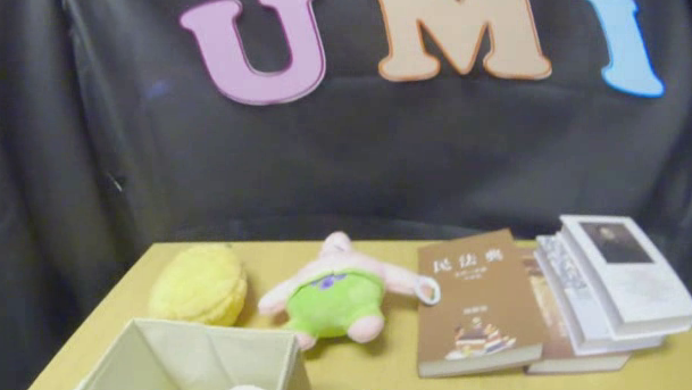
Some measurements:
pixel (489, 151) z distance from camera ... 77.1 cm.
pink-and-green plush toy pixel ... (343, 292)
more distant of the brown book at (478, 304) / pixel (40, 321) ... Pixel (40, 321).
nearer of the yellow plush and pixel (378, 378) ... Pixel (378, 378).
